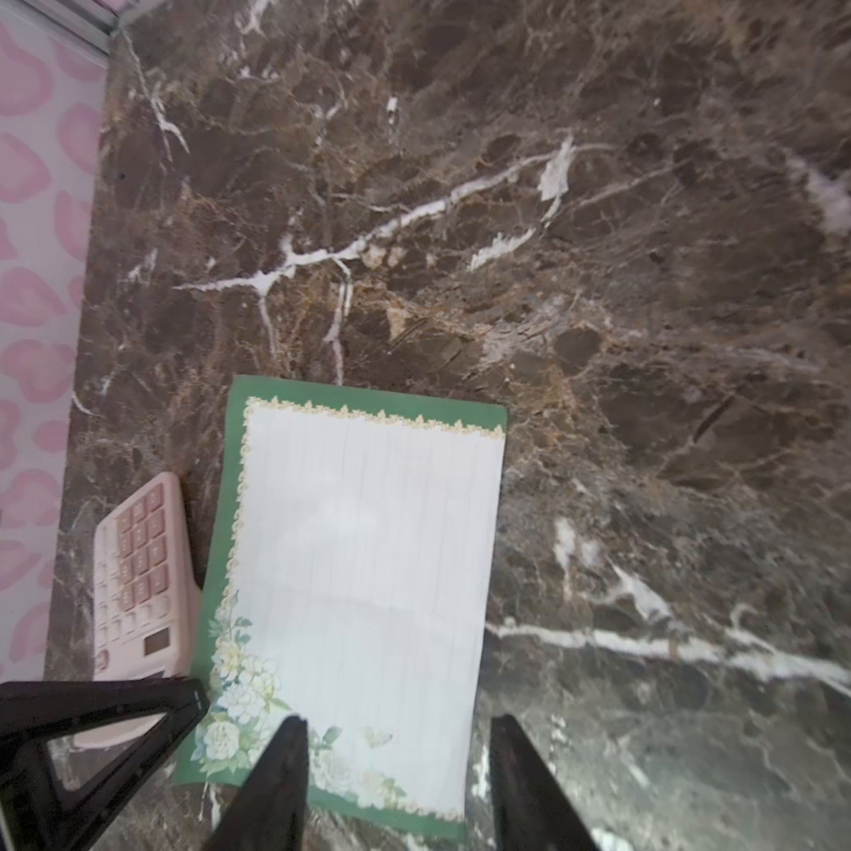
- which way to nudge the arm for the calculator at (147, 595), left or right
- left
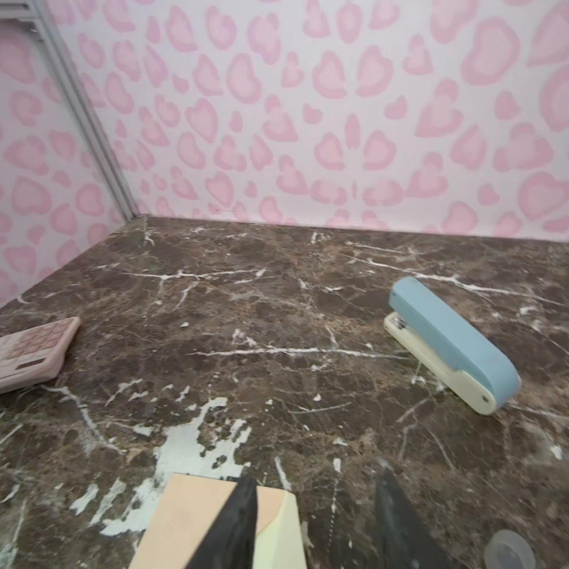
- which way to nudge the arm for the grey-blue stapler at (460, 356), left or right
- right
